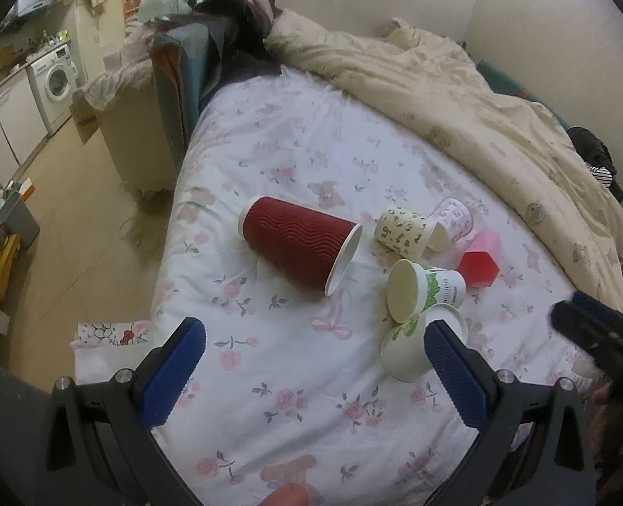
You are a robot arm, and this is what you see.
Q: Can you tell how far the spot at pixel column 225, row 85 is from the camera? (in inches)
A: 21.1 inches.
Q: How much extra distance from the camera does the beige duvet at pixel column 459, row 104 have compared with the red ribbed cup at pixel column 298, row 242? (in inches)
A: 14.9 inches.
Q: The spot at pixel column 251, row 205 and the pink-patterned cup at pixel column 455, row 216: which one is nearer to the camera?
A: The spot at pixel column 251, row 205.
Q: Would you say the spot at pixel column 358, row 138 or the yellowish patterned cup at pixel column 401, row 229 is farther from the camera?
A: The spot at pixel column 358, row 138.
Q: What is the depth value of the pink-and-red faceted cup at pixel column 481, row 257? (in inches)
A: 12.0 inches.
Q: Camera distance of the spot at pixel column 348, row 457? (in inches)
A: 7.3 inches.
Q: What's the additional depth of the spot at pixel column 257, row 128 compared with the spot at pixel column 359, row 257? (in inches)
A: 4.7 inches.
